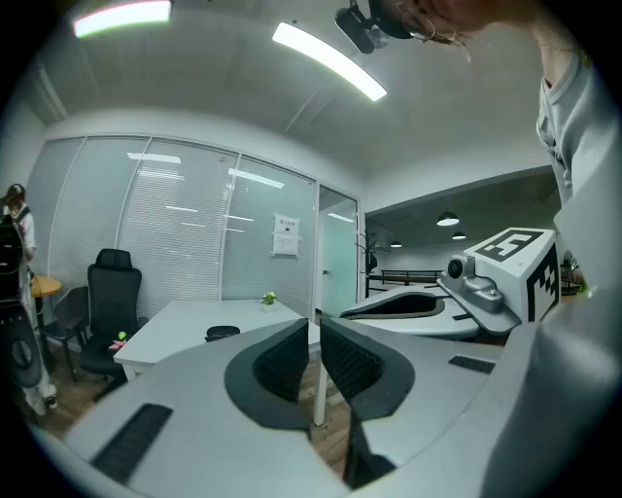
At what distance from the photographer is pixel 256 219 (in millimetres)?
1491

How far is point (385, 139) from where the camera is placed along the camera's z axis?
228.9 centimetres

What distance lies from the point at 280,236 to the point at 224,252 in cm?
61.6

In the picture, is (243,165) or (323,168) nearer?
(243,165)

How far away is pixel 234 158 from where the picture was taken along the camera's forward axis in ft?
4.509

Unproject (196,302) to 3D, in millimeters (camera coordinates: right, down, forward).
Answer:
(-982, 463, 1023)

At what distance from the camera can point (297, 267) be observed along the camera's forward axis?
1.725 metres

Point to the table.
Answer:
[185, 325]

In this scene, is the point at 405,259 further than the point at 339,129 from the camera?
Yes

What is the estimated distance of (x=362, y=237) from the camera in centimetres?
241.8

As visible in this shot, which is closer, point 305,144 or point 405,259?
point 305,144

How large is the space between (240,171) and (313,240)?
3.902ft

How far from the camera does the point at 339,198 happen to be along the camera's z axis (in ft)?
7.533

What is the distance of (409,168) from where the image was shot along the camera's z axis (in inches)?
75.77

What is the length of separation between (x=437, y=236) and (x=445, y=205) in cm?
71.0

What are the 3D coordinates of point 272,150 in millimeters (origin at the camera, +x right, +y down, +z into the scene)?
(-500, -1255, 1630)

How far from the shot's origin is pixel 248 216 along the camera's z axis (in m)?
1.445

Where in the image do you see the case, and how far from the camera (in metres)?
(222,332), 0.596 metres

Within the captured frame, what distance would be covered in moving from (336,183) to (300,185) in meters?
0.678
